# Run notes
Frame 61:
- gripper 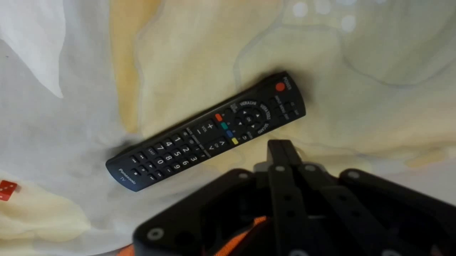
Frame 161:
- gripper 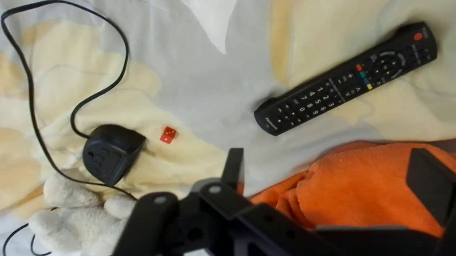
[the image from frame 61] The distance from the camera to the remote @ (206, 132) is 25.2 centimetres.
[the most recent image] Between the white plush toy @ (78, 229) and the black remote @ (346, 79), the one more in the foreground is the black remote.
